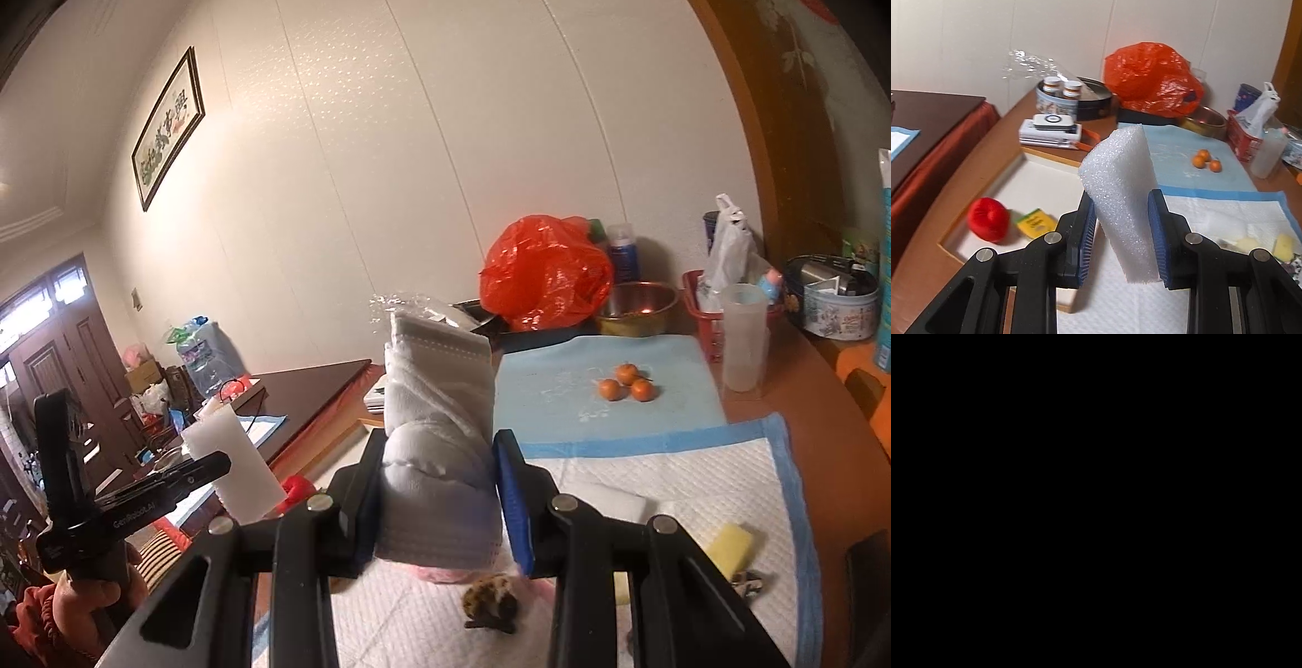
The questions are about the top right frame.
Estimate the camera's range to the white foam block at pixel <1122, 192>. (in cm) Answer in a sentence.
Relative to the camera, the white foam block at pixel <1122, 192> sits at a depth of 11.0cm.
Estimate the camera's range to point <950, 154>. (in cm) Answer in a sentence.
Relative to the camera, point <950, 154> sits at a depth of 63.6cm.
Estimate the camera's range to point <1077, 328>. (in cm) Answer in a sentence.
Relative to the camera, point <1077, 328> sits at a depth of 23.4cm.
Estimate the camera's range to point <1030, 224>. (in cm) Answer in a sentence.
Relative to the camera, point <1030, 224> sits at a depth of 32.3cm.
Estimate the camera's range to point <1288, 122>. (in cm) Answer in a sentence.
Relative to the camera, point <1288, 122> sits at a depth of 76.2cm.
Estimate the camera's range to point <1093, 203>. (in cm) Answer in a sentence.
Relative to the camera, point <1093, 203> sits at a depth of 11.3cm.
